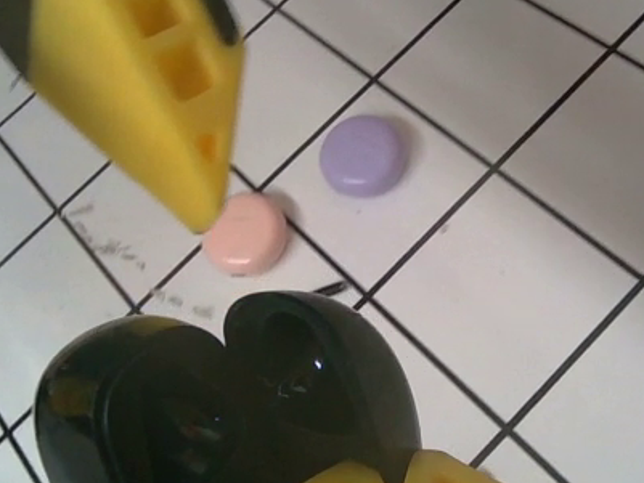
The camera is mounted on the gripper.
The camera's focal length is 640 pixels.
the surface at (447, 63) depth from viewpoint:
15.1 inches
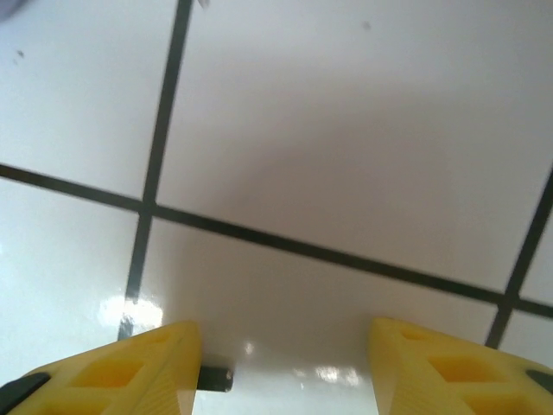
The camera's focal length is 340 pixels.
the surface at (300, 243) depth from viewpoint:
3.6 inches
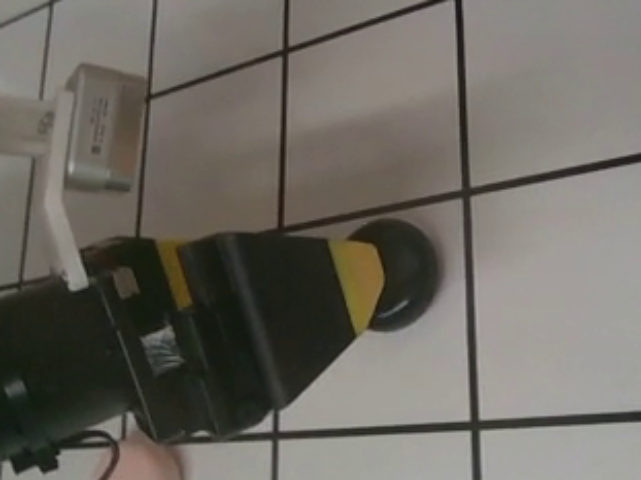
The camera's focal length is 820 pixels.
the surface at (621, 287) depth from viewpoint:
12.0 inches
